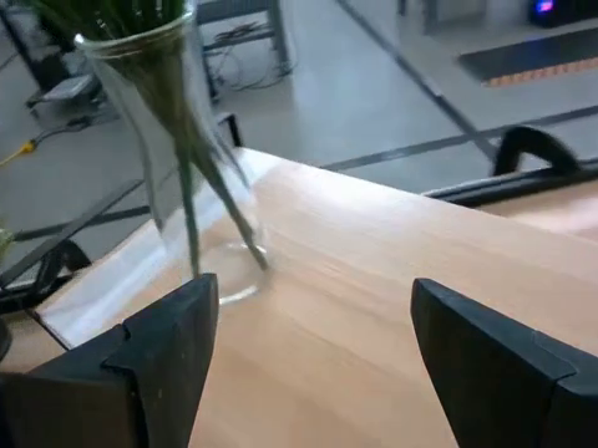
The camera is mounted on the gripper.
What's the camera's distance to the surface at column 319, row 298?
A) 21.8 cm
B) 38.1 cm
A
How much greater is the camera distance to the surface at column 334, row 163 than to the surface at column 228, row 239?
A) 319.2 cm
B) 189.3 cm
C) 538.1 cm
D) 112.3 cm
B
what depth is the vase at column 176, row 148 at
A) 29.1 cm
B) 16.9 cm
B
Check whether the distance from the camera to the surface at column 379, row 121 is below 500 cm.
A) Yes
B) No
A
